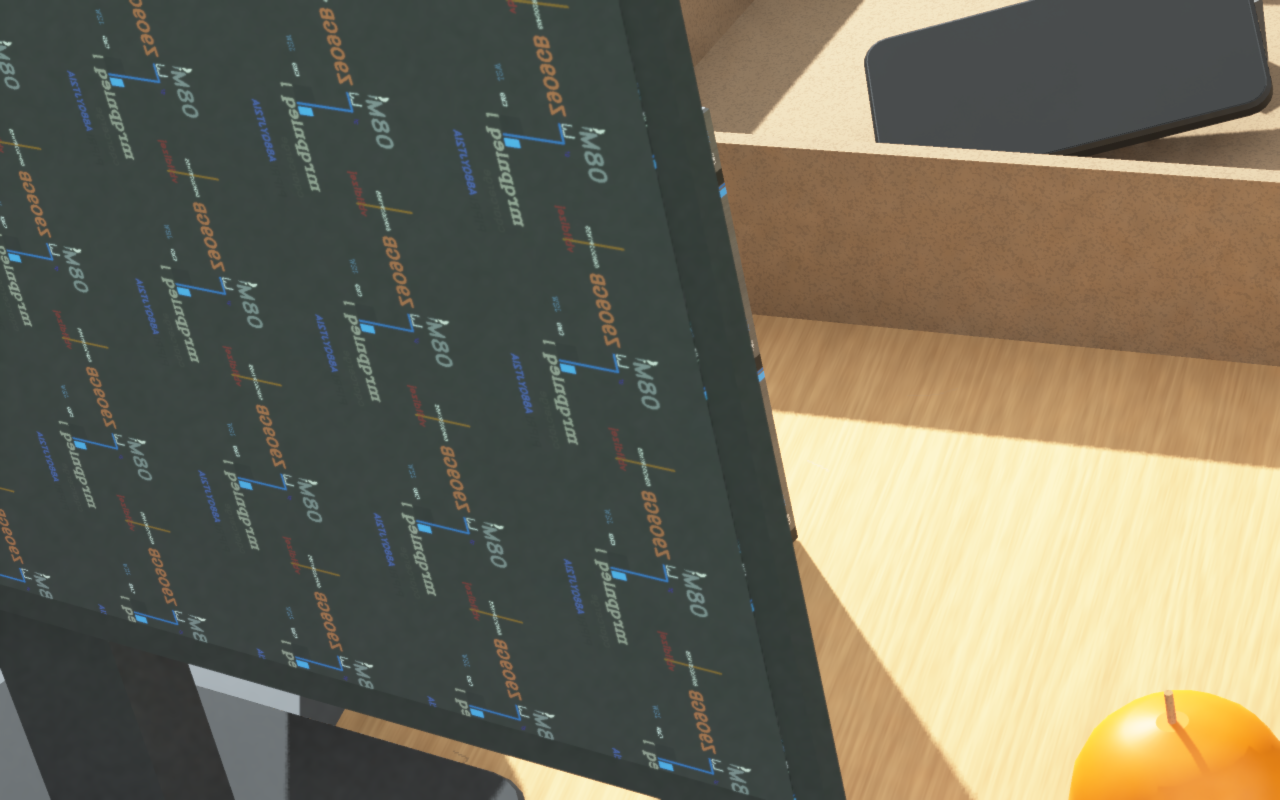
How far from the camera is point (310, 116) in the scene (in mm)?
728

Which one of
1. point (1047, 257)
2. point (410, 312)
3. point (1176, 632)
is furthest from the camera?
point (1047, 257)

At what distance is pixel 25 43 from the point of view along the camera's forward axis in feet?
2.532

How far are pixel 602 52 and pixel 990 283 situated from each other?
0.503 m

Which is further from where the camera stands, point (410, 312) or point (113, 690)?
point (113, 690)

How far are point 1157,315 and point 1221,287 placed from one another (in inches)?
1.13

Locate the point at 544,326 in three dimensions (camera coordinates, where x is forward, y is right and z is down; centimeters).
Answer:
(72.3, -2.2, -1.7)

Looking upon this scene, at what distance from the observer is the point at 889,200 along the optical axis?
3.763 ft

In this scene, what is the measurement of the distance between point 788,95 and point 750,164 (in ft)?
0.600

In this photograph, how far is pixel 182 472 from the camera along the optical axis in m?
0.836

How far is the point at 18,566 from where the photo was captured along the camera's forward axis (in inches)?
35.78

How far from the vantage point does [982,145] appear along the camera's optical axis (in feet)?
4.073

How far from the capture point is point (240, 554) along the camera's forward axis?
0.843 meters

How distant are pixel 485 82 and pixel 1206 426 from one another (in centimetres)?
46.7

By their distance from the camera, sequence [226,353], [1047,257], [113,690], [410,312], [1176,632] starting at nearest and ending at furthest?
[410,312]
[226,353]
[113,690]
[1176,632]
[1047,257]

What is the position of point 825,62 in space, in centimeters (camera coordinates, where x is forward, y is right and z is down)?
(136.2, 7.9, -14.4)

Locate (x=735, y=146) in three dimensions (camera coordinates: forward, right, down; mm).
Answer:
(1165, 35, -93)

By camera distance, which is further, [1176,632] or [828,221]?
[828,221]

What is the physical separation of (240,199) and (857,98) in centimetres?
60.5

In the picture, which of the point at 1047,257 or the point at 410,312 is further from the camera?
the point at 1047,257

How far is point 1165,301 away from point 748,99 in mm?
284

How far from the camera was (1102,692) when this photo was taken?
3.222ft

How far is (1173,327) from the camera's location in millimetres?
1122
